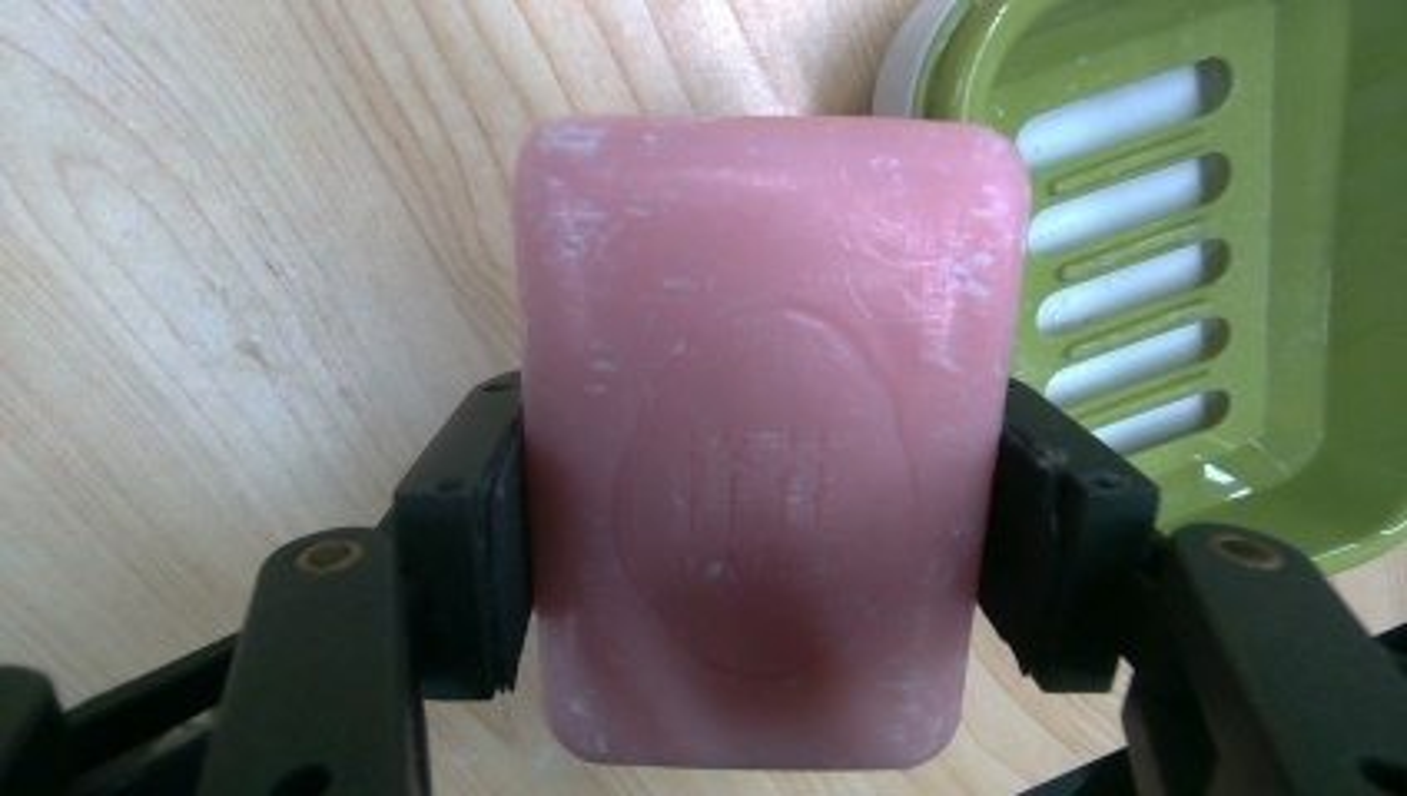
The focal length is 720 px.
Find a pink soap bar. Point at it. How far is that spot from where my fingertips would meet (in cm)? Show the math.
Where the fingertips would meet: at (759, 439), depth ≈ 11.2 cm
Pink soap bar: at (764, 432), depth ≈ 7.3 cm
Ahead = object depth - fingertip depth = 7.3 - 11.2 = -3.9 cm
Right of the fingertips ≈ -0.3 cm
Down from the fingertips ≈ -0.3 cm
Distance = sqrt(ahead^2 + right^2 + down^2) = sqrt((-3.9)^2 + (-0.3)^2 + (-0.3)^2) = 3.9 cm
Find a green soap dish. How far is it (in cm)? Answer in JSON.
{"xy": [1196, 250], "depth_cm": 14.8}
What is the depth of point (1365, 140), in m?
0.13
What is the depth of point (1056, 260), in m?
0.14
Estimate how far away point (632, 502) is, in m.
0.07
